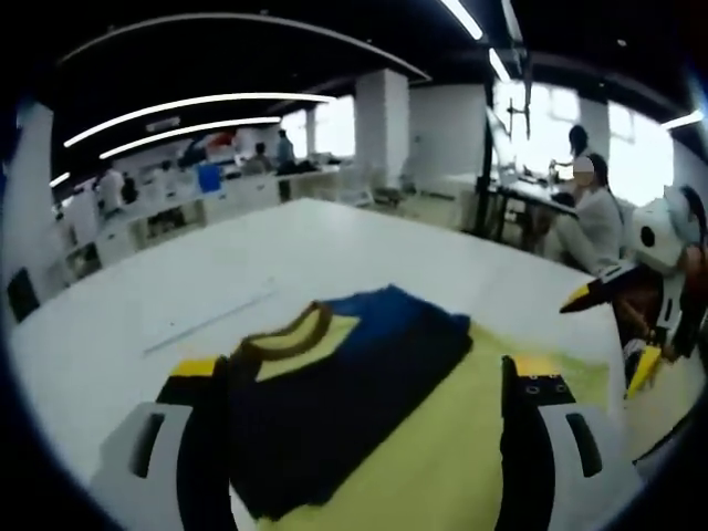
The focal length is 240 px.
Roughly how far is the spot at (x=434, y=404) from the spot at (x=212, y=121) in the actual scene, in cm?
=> 653.5 cm
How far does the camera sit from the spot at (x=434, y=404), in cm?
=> 19.3 cm
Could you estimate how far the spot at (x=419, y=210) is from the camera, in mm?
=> 3654 mm
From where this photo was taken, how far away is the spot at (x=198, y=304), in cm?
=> 33.8 cm
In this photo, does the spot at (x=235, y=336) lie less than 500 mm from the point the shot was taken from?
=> yes
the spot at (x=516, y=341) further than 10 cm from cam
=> yes
